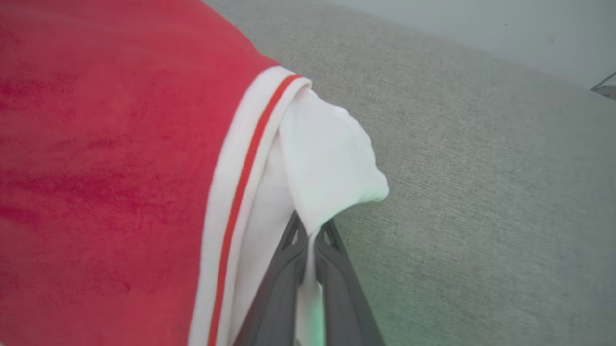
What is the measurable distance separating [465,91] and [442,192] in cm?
9.5

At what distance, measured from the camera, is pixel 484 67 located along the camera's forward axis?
0.660 feet

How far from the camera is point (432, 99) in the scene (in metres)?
0.176

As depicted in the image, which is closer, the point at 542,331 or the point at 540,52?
the point at 542,331

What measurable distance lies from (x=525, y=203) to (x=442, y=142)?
0.061 m

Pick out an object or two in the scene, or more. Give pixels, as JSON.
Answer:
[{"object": "garment", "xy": [121, 168]}]

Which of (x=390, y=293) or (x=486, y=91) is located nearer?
(x=390, y=293)

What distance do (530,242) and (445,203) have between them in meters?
0.053

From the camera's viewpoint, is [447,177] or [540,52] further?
[540,52]

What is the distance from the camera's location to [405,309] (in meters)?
0.118

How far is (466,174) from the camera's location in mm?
149

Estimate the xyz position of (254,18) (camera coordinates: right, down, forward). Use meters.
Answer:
(-0.046, -0.135, 0.208)

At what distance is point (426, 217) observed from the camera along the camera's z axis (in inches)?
5.35

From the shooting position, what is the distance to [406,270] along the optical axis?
12.5 cm

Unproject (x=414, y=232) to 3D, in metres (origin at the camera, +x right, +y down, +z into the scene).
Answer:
(0.059, 0.033, 0.132)

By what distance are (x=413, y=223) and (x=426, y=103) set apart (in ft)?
0.303

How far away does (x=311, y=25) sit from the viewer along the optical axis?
209 mm

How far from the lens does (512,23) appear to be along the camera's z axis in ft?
0.999
